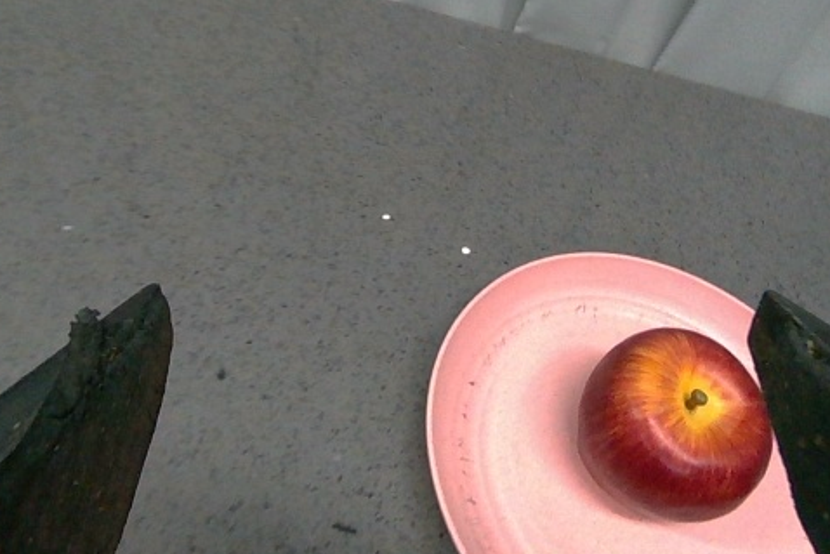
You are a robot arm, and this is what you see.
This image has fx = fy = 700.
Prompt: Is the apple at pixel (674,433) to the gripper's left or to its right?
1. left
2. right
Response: 2

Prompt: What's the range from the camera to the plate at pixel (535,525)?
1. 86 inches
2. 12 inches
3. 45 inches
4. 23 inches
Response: 2

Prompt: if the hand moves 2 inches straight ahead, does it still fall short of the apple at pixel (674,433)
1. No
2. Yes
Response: 2

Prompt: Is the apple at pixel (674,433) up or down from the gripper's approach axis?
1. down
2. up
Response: 1

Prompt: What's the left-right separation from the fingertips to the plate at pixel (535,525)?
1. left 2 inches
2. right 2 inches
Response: 2

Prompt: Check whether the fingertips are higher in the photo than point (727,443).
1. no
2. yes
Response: 2

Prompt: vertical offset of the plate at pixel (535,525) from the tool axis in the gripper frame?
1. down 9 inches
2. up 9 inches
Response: 1

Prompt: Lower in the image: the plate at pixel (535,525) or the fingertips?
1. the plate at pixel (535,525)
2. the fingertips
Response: 1

